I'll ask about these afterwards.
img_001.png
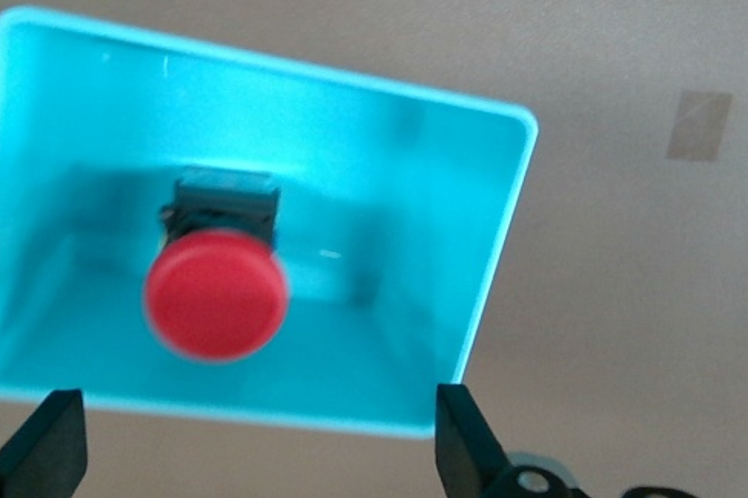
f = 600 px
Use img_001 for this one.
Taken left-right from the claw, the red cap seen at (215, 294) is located 0.5 inches left.
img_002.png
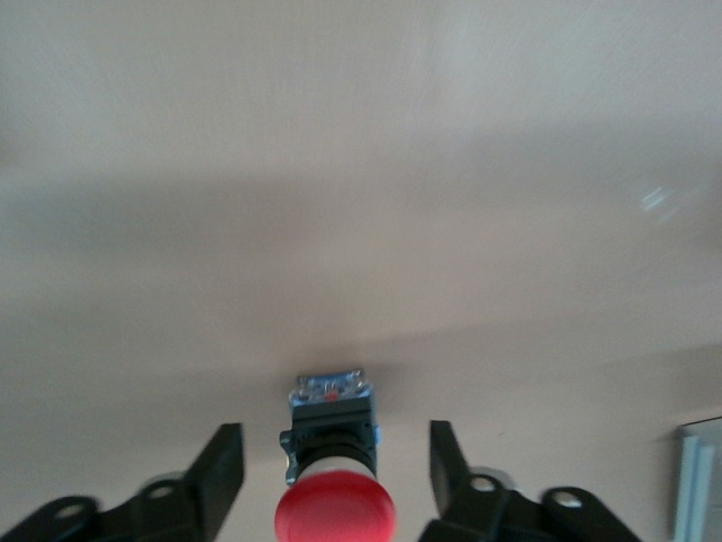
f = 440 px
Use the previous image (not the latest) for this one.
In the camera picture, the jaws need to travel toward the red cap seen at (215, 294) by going up.
